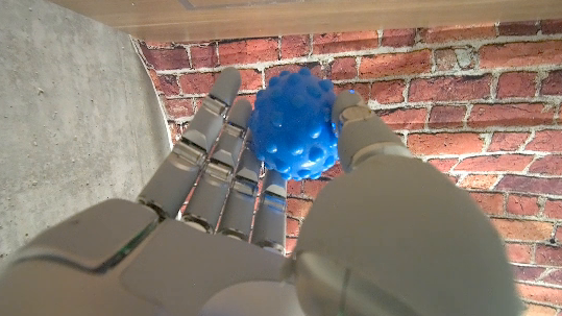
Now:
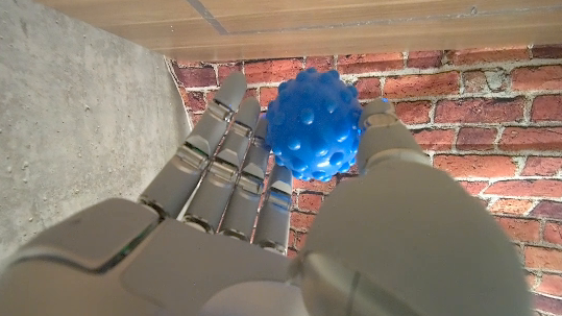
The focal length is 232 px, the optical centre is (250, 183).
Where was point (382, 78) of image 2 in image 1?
[357, 58]
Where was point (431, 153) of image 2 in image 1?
[405, 133]
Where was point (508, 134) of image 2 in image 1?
[476, 111]
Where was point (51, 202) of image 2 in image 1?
[3, 195]
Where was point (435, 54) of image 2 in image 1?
[408, 32]
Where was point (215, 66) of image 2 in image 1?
[187, 47]
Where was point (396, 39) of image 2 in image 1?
[369, 15]
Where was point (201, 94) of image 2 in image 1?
[174, 77]
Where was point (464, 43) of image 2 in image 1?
[436, 20]
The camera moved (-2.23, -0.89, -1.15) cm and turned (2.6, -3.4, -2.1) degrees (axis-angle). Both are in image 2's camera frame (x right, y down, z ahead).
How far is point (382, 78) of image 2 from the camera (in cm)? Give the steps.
Match in image 1: (357, 58)
Lens distortion: small, but non-square pixels can throw off triangulation
Depth ≈ 67.7 cm
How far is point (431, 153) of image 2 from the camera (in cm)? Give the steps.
Match in image 1: (405, 133)
Lens distortion: small
Corrected for the turn = (405, 133) rotated by (-2.6, 3.4, 2.1) degrees = (426, 148)
Disparity in x = 426 - 431 = -5 px, too small to triangulate
Depth ≈ 65.2 cm
